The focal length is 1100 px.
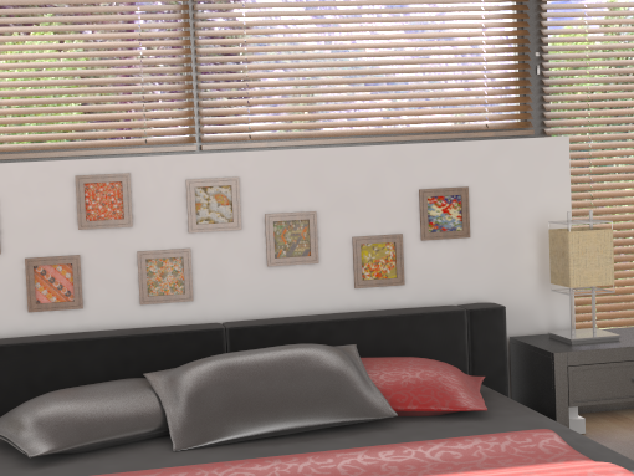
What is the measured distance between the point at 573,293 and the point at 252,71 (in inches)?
62.0

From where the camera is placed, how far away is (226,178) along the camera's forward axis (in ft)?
13.6

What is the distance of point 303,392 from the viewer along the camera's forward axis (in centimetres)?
344

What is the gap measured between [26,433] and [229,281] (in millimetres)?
1130

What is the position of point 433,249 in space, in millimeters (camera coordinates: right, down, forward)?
(453, 44, 4347)

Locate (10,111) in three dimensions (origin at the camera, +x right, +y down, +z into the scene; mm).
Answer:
(-1190, -493, 4222)

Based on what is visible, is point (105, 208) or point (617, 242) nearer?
point (105, 208)

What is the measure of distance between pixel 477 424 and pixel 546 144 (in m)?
1.41

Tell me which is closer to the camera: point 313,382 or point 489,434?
point 489,434

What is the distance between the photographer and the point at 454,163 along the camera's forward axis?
435 cm

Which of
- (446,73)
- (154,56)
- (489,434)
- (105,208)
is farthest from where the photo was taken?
(446,73)

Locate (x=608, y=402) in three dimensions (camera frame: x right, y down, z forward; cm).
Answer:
(105, 59, 407)

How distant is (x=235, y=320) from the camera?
418 centimetres

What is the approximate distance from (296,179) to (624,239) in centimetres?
157

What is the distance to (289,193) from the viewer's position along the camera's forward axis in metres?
4.20

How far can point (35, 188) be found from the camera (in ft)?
13.1

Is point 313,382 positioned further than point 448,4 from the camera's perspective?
No

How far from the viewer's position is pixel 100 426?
3300 millimetres

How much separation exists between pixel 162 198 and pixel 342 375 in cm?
105

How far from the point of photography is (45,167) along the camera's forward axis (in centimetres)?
399

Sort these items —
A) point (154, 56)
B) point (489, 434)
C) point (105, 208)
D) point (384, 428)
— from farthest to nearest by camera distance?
1. point (154, 56)
2. point (105, 208)
3. point (384, 428)
4. point (489, 434)

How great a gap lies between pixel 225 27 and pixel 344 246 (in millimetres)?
1023

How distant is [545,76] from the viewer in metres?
4.70
